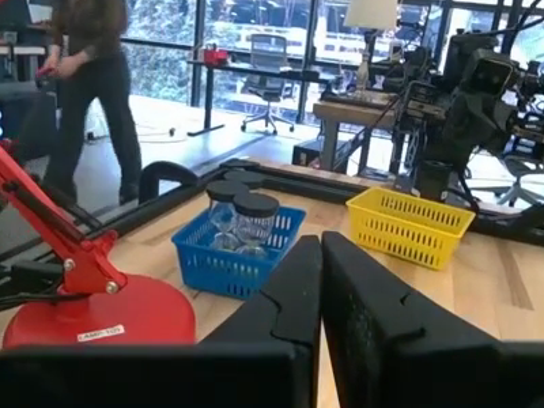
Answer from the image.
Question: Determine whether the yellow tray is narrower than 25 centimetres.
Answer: Yes

